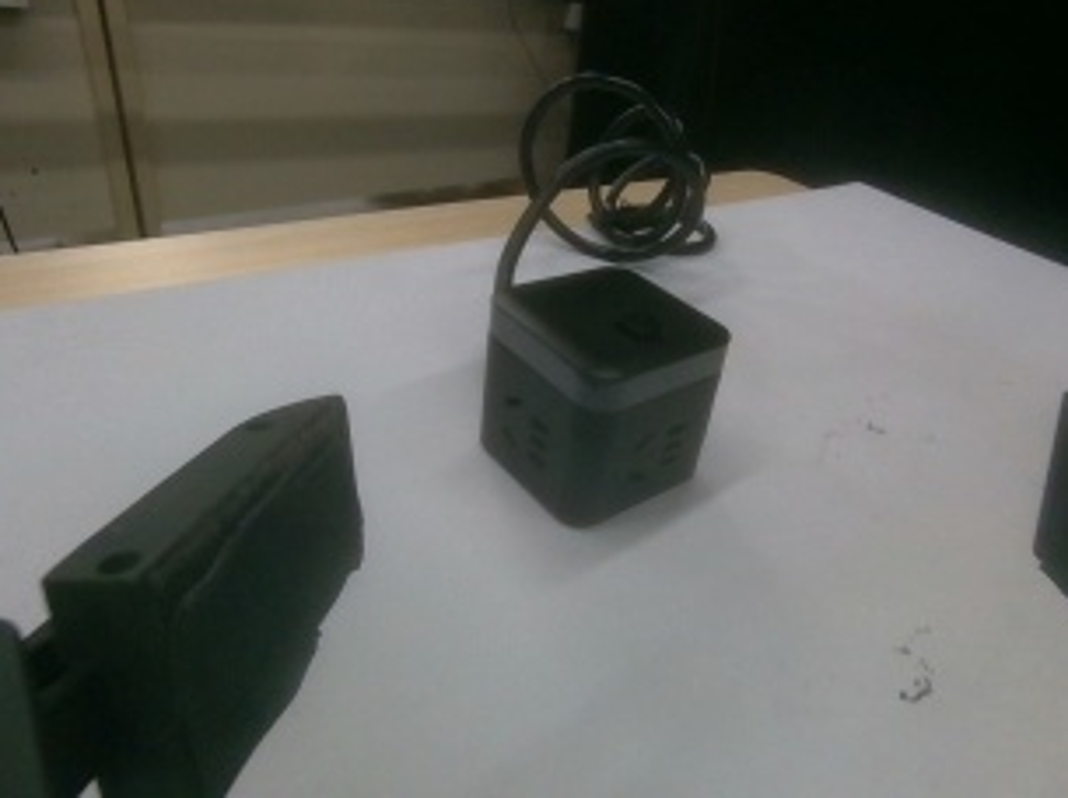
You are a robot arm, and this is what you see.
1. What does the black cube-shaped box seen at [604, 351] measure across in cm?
Something like 7.1 centimetres.
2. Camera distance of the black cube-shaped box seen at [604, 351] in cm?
I'd estimate 21.9 centimetres.
